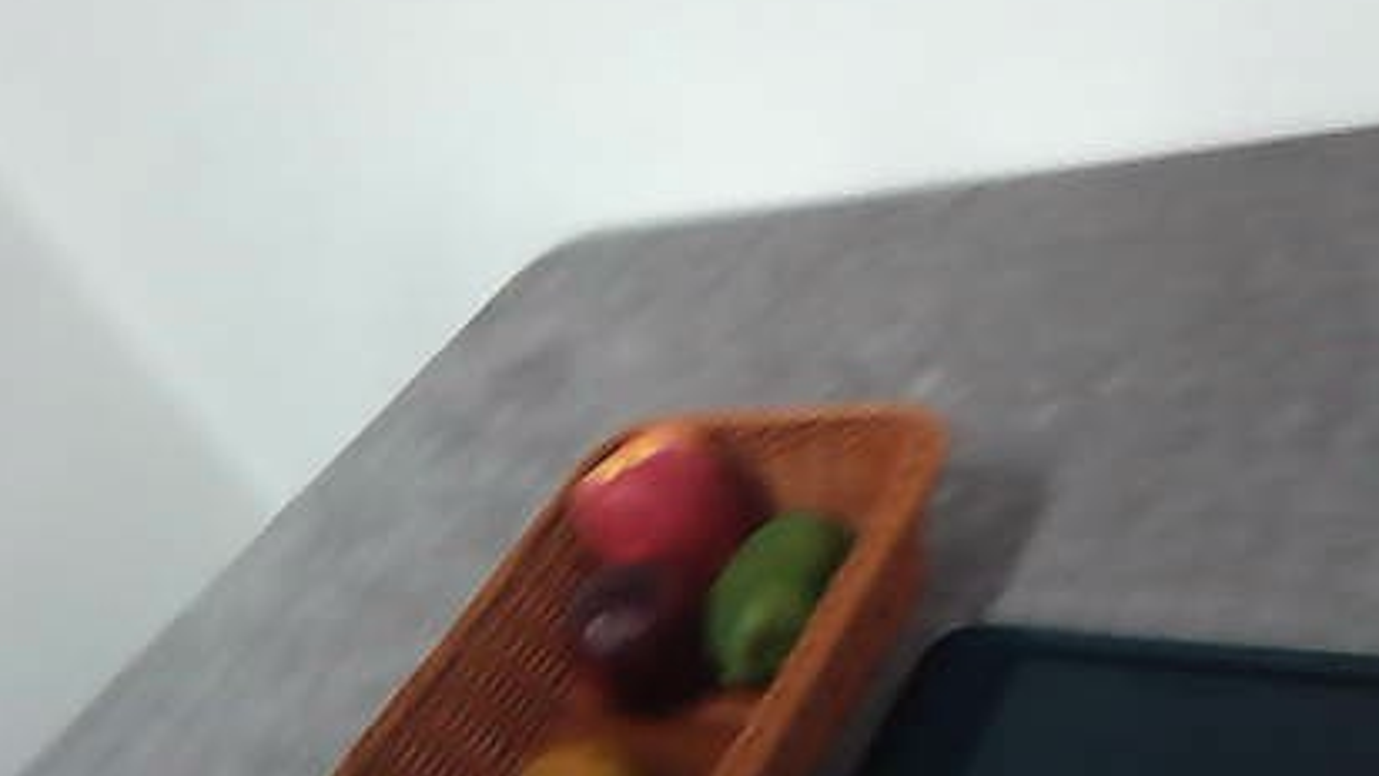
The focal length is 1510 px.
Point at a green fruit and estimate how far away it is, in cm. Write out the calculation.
Position in the image: (778, 576)
Opposite edges: (719, 673), (811, 514)
Size in pixels = sqrt((811 - 719)**2 + (673 - 514)**2) = 184 px
Real size ~ 7.2 cm
Distance from the camera = focal length * real size / size in pixels = 1510 * 7.2 / 184 = 59.1 cm
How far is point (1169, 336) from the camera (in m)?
0.692
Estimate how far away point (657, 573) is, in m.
0.599
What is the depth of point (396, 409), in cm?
99.8
